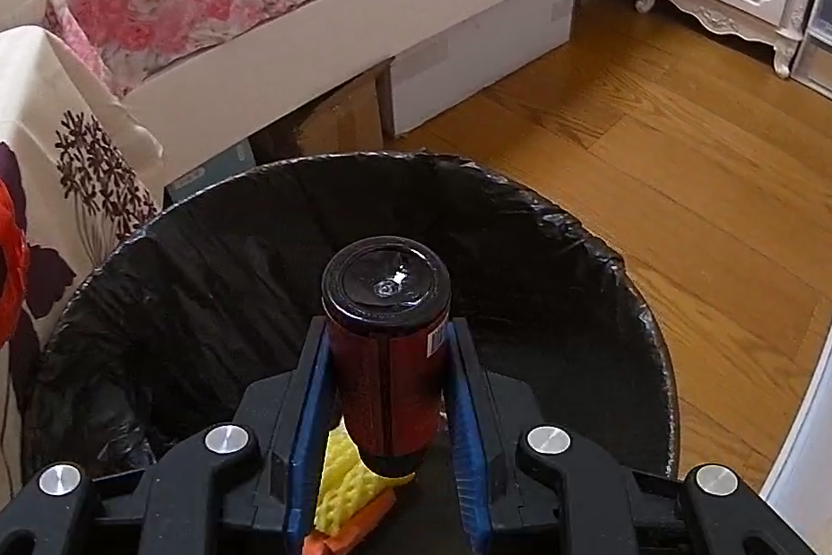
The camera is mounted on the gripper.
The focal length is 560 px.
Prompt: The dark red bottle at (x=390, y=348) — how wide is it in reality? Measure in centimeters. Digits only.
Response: 2.2

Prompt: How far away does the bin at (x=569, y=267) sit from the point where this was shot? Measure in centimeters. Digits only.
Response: 24.5

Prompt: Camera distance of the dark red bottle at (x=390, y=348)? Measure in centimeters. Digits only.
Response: 9.5

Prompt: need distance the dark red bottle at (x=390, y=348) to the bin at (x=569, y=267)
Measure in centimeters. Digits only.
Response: 17.1

